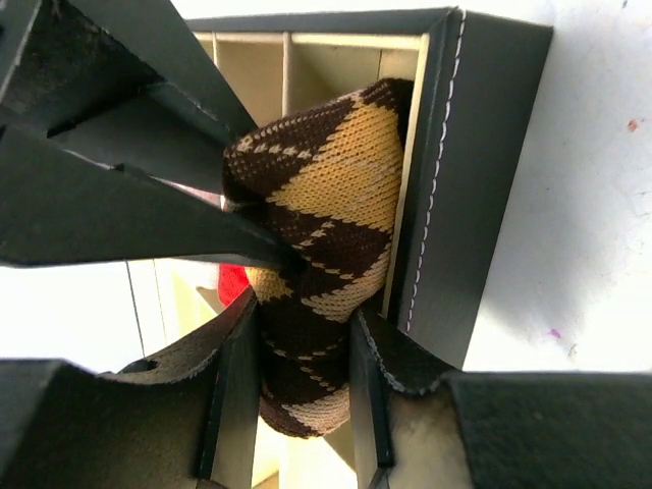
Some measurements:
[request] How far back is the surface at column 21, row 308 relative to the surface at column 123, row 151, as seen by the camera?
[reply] 8.9 inches
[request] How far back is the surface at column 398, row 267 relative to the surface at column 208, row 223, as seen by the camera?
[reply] 1.0 inches
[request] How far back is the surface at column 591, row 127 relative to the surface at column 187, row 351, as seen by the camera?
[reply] 1.2 inches
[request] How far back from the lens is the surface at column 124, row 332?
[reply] 15.2 inches
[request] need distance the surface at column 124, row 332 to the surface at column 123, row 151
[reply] 13.0 inches
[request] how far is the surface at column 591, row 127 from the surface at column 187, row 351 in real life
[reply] 4.7 inches
